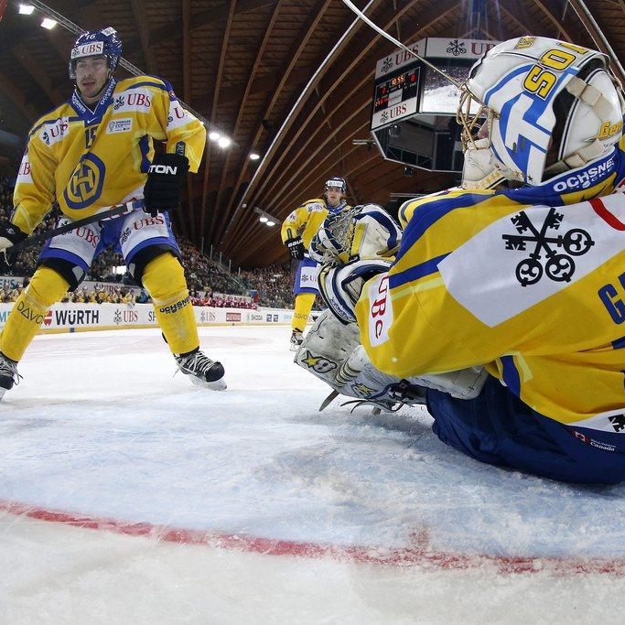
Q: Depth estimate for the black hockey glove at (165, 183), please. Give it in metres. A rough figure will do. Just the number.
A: 2.5
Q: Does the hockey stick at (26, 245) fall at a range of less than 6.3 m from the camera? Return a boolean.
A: True
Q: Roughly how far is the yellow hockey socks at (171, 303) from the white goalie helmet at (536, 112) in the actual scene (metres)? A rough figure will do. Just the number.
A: 1.8
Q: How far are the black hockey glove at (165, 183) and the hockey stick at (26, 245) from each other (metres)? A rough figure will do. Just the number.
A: 0.6
